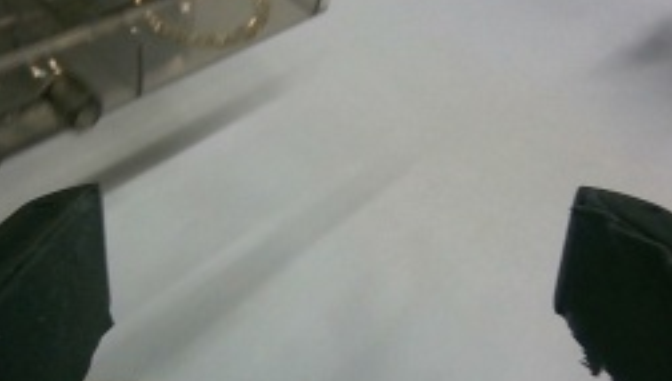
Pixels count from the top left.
nearer of point (585, 238) and point (590, 81): Point (585, 238)
depth diff point (297, 65) - point (409, 206): 46 millimeters
farther from viewpoint point (646, 371) vs point (566, 145): Point (566, 145)
point (158, 227) camera depth: 212 millimeters
